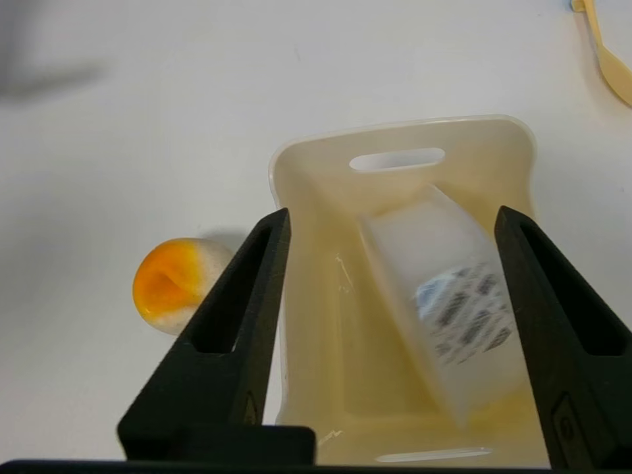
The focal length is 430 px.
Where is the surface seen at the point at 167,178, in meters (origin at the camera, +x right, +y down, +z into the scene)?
(-0.106, -0.042, 0.319)

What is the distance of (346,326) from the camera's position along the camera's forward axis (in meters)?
0.260

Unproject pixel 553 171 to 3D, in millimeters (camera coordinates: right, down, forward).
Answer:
(158, -44, 271)

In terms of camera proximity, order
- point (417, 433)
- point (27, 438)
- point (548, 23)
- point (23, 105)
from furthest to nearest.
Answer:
point (23, 105)
point (548, 23)
point (27, 438)
point (417, 433)

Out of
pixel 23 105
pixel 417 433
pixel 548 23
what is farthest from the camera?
pixel 23 105

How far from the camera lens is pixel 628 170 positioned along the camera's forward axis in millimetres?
263

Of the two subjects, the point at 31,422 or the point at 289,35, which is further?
the point at 289,35

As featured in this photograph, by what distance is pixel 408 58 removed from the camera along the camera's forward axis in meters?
0.319

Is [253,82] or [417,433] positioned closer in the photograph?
[417,433]

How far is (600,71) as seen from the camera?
0.289m

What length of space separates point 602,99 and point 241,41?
0.275 meters

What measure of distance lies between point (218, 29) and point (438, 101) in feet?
0.625

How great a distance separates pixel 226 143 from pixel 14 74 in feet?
0.668

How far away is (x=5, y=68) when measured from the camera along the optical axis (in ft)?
1.245

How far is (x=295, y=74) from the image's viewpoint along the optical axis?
330 millimetres

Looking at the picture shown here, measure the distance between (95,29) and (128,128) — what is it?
0.358ft

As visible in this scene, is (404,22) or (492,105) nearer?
(492,105)

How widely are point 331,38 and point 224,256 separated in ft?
0.645

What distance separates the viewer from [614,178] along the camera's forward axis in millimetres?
263

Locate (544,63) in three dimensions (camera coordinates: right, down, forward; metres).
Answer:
(0.167, -0.127, 0.298)

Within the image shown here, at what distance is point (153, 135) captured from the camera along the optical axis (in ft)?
1.093

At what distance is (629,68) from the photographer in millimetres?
279

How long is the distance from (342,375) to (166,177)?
0.188m
